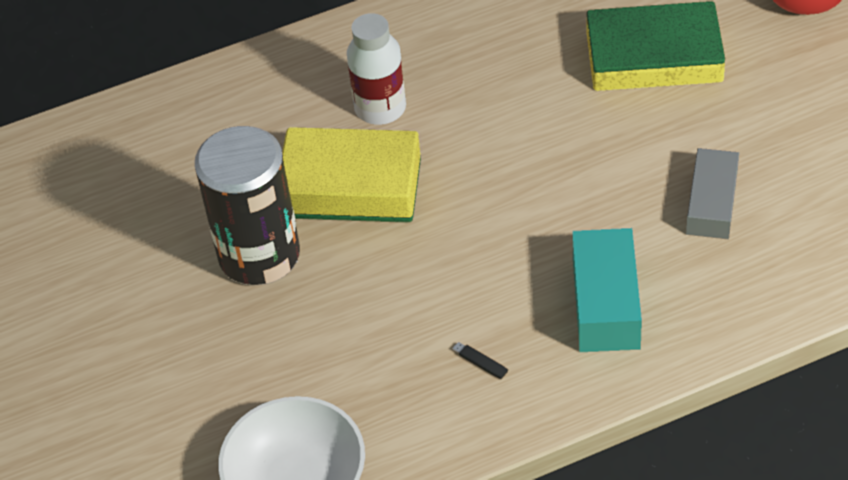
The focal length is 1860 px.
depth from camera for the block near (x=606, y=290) 4.6 ft
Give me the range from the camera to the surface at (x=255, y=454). 4.5 ft
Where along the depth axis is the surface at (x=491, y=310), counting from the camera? 4.7 ft
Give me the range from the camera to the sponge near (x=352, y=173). 4.9 ft
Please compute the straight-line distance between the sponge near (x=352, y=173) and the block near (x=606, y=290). 0.8 ft
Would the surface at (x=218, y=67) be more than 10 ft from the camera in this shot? no
